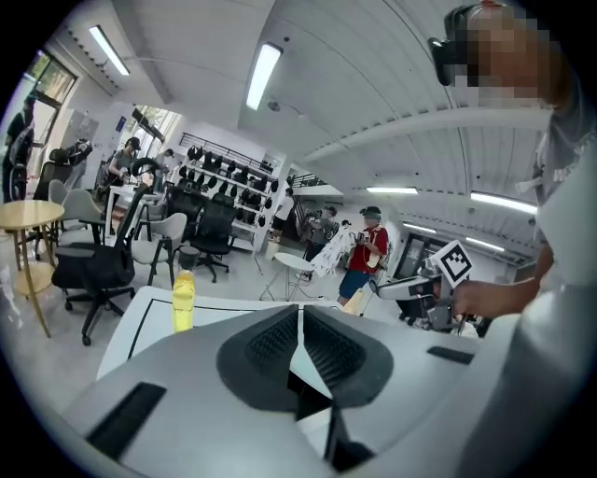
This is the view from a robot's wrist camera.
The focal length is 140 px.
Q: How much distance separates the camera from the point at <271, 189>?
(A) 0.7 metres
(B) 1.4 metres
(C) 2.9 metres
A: (C) 2.9 metres
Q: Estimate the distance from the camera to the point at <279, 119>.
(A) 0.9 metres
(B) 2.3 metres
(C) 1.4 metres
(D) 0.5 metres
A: (B) 2.3 metres
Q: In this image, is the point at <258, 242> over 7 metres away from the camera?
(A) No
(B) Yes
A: (A) No
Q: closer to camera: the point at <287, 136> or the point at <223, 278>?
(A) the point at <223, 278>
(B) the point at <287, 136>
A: (A) the point at <223, 278>
